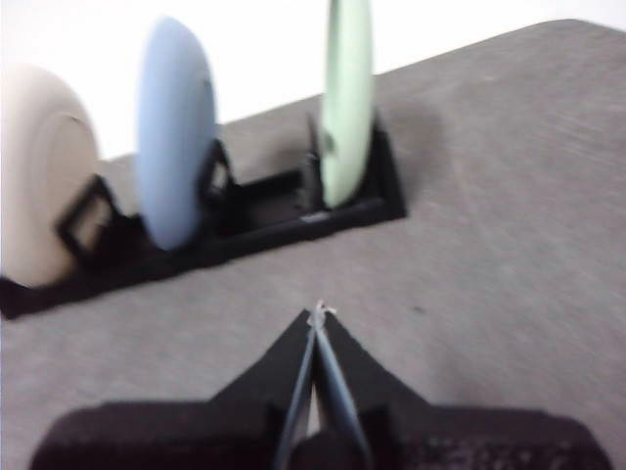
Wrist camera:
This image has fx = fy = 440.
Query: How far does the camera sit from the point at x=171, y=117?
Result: 31.9cm
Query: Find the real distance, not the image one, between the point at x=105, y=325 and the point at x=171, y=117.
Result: 19.0cm
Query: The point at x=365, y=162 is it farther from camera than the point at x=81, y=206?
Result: no
